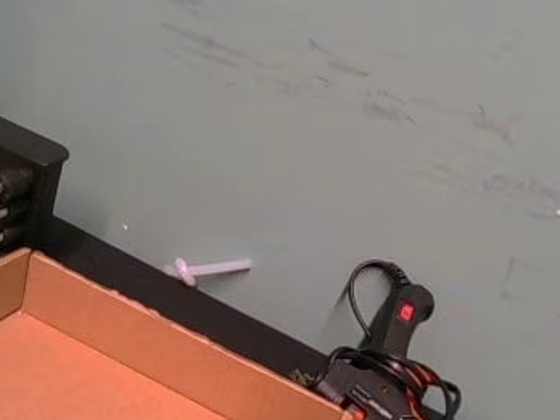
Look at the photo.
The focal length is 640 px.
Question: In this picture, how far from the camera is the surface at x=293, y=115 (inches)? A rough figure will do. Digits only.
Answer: 16

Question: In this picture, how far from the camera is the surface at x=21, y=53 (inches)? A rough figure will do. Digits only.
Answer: 18

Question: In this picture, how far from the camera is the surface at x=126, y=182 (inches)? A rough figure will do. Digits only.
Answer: 18

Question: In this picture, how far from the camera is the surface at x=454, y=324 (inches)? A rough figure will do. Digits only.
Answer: 16

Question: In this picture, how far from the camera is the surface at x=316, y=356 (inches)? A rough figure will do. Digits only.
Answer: 17

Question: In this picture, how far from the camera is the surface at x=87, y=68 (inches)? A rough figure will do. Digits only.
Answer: 18

